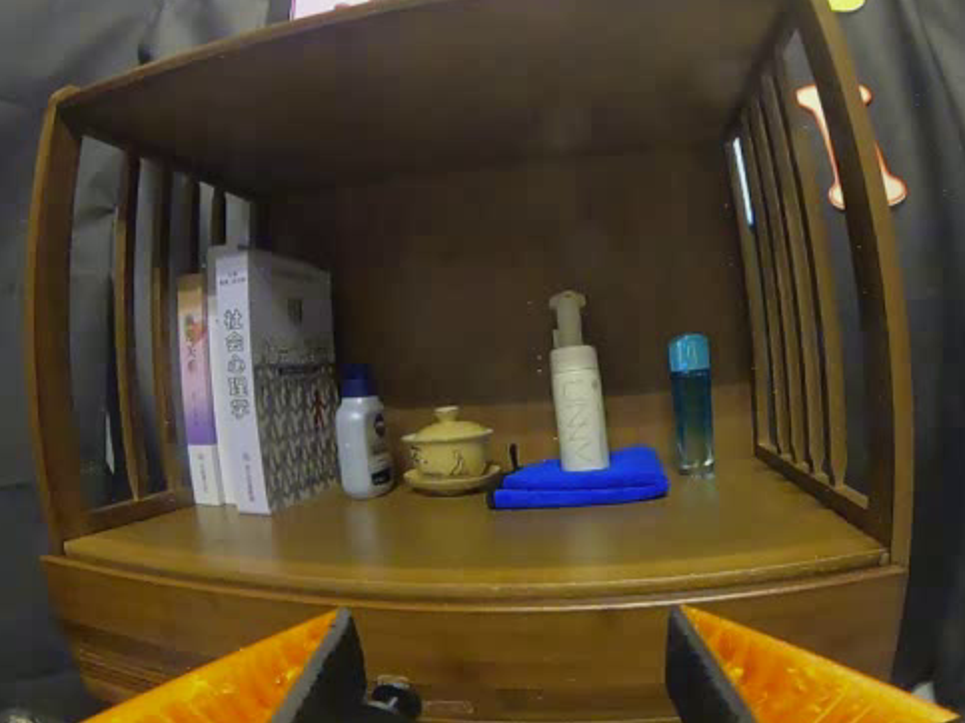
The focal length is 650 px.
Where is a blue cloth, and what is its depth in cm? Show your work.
Position in the image: (544, 488)
Edge pixels: (487, 498), (661, 470)
Size in the image = √((661 − 487)² + (498 − 470)²) = 176 px
Actual size ≈ 14.1 cm
Depth = focal length × actual size ÷ size in the image = 650 × 14.1 ÷ 176 = 52.1 cm
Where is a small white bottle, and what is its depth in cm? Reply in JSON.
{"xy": [570, 358], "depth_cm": 59.4}
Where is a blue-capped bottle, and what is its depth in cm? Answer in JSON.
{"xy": [696, 442], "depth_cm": 56.9}
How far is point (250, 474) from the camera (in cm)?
50.9
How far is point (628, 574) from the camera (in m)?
0.34
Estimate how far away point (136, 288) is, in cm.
51.5
